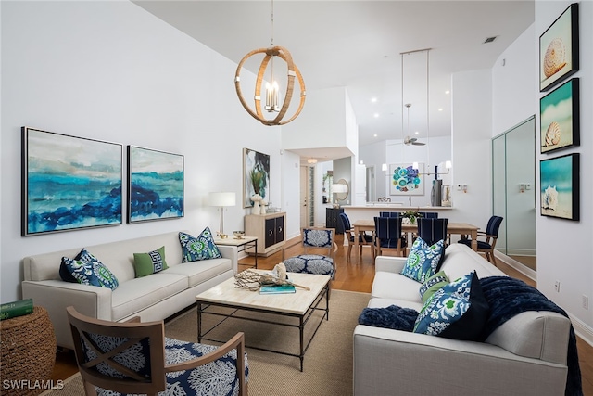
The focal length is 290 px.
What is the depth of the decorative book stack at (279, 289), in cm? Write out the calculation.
Endpoints: (259, 290), (295, 288)
Actual span ~ 31.5 cm
Span in pixels = sqrt((295 - 259)**2 + (290 - 288)**2) = 36 px
Depth = focal length * actual span / span in pixels = 290 * 31.5 / 36 = 253.8 cm
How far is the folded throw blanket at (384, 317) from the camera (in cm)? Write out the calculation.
Endpoints: (361, 312), (415, 320)
Actual span ~ 36.0 cm
Span in pixels = sqrt((415 - 361)**2 + (320 - 312)**2) = 55 px
Depth = focal length * actual span / span in pixels = 290 * 36.0 / 55 = 189.8 cm
